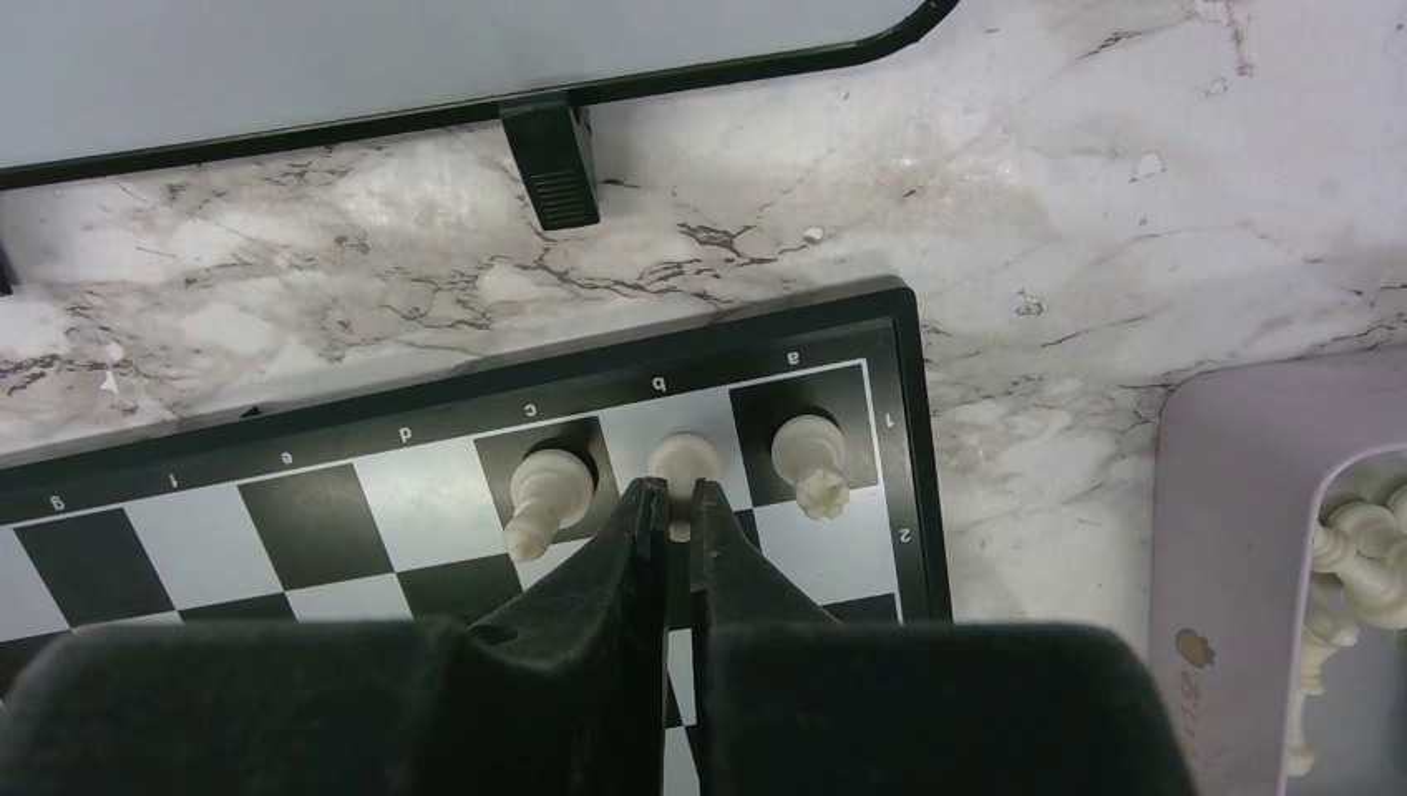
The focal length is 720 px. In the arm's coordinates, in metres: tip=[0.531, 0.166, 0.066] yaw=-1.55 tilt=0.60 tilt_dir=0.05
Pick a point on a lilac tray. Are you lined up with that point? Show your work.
Lilac tray: at (1221, 548)
Where the gripper would land, going straight down: (687, 456)
Offset right in the picture ≈ 0.127 m
Offset up in the picture ≈ -0.022 m
Picture right, in the arm's axes = (cos(yaw), sin(yaw)) = (cos(-1.55), sin(-1.55)) = (0.021, -1.000)
Picture up, in the arm's axes = (-sin(yaw), cos(yaw)) = (1.000, 0.021)
Move = offset right × picture right + offset up × picture up = 0.127 × (0.021, -1.000) + (-0.022) × (1.000, 0.021) = (-0.019, -0.127) m
New position = tip + move = (0.531, 0.166) + (-0.019, -0.127) = (0.512, 0.039) m
Length of the move = √((-0.019)² + (-0.127)²) = 0.128 m
Lined up (within 0.02 m)? 0.128 ≥ 0.02, so no
